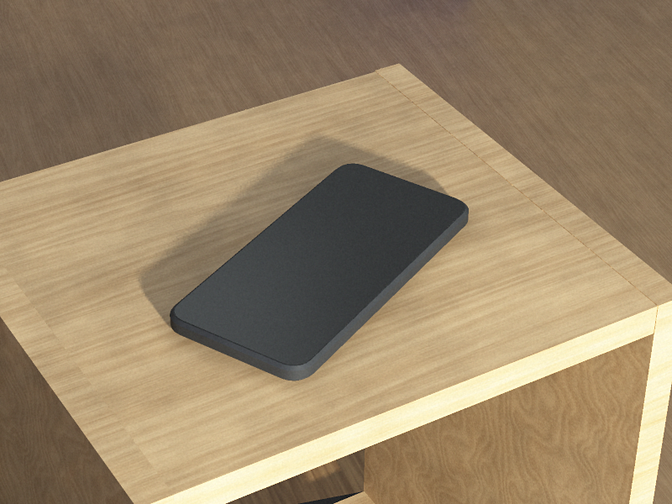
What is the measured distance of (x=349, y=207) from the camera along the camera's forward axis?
825mm

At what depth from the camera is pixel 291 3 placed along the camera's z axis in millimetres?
3127

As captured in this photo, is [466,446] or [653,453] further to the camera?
[466,446]

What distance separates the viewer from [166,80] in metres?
2.908

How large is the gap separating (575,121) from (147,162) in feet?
6.597

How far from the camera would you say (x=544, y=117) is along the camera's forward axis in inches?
111.29

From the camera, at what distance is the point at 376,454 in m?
1.088

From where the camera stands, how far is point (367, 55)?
2982 mm

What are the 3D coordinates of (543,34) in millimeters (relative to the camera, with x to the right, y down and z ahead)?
(356, -372, 3045)

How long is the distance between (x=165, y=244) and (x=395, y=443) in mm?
295

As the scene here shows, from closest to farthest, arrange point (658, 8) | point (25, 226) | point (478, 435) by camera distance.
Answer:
1. point (25, 226)
2. point (478, 435)
3. point (658, 8)

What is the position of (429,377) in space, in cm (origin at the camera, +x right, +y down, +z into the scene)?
(3.9, 5.2, 73.9)

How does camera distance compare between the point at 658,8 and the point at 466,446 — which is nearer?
the point at 466,446

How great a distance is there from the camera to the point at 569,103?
2.861 m

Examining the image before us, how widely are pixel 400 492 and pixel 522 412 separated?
7.14 inches

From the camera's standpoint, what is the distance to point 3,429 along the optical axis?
82.6 centimetres

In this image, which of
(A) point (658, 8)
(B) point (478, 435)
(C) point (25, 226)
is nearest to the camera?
(C) point (25, 226)

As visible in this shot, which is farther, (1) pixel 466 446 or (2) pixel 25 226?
(1) pixel 466 446

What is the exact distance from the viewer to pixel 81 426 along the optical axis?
0.712 meters

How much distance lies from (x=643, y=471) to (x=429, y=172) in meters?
0.176

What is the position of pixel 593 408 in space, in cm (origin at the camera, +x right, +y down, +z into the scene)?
(12.3, 7.5, 85.3)

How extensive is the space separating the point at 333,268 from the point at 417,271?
3.9 centimetres

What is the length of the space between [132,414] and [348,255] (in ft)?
0.435
